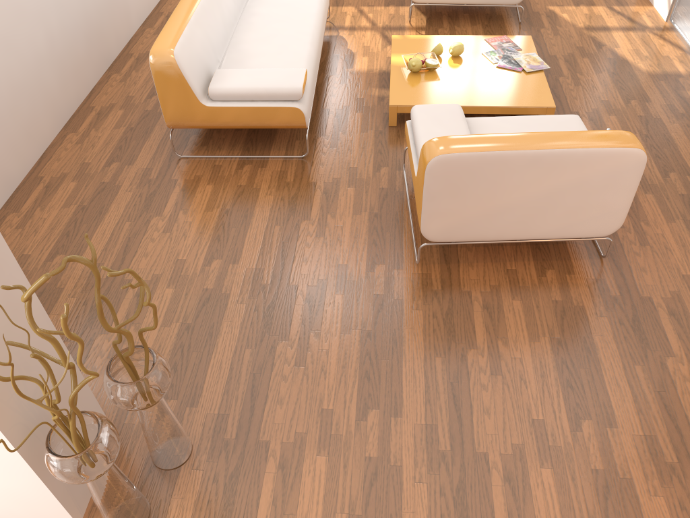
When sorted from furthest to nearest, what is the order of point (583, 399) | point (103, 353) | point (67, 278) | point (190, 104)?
point (190, 104), point (67, 278), point (103, 353), point (583, 399)

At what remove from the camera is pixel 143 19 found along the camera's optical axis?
16.6 ft

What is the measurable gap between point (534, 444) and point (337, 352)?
85cm

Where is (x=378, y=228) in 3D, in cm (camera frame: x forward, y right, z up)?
(307, 17, 16)

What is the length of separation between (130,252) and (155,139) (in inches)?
41.0

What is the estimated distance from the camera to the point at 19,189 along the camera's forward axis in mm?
3408

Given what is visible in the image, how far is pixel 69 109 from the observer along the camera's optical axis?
3.95 m

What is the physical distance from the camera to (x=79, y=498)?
79.3 inches

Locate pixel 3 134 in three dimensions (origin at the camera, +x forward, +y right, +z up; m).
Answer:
(3.28, -1.88, 0.68)

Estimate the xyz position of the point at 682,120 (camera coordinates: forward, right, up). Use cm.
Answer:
(372, 210, 86)

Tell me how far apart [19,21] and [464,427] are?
3.25 metres

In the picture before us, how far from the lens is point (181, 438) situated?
2113 millimetres

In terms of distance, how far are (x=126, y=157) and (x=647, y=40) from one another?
3874 mm

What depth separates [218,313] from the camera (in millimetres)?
2686

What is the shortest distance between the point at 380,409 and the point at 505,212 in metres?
1.01

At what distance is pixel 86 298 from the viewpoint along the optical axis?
278 centimetres

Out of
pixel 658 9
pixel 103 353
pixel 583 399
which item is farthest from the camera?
pixel 658 9

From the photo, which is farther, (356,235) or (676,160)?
(676,160)

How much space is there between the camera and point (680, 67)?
421 centimetres

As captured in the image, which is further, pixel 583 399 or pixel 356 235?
pixel 356 235

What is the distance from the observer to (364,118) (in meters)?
3.84

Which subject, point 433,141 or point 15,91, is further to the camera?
point 15,91

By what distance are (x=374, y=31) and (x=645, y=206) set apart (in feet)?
8.64
